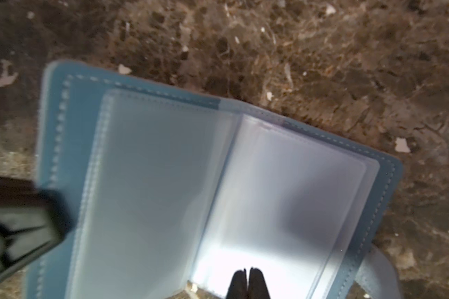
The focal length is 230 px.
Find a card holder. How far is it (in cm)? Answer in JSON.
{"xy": [288, 214], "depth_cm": 12.3}
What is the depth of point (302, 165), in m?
0.118
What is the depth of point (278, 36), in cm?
11.4
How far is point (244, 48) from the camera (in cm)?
11.7
